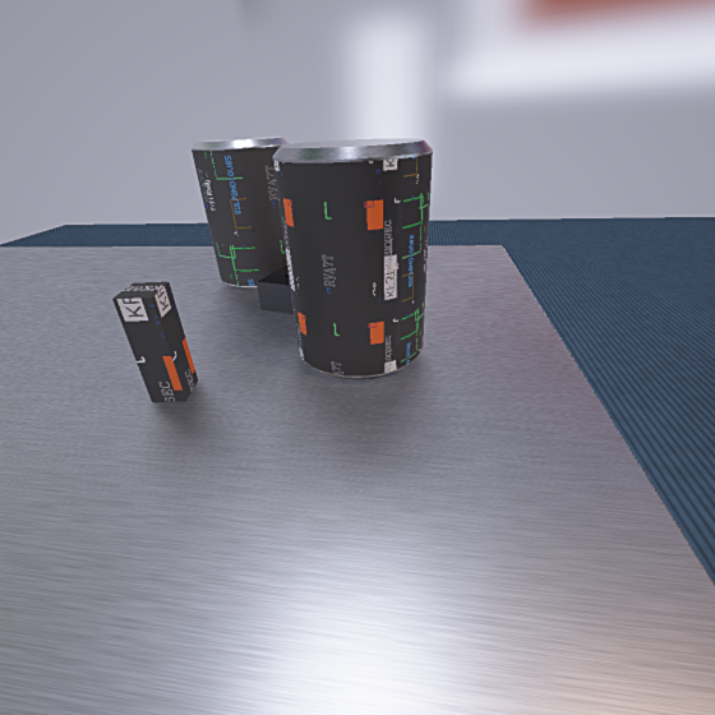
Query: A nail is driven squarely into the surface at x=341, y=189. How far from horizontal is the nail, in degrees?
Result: 0°
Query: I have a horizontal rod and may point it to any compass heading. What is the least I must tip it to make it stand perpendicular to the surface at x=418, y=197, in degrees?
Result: 0°
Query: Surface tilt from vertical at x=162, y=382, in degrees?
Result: 0°
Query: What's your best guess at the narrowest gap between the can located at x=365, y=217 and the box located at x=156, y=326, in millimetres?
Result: 56 mm
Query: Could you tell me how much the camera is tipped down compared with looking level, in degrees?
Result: 31°
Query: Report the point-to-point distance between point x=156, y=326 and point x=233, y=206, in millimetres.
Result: 153 mm
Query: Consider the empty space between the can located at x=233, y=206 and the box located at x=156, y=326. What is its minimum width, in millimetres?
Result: 132 mm
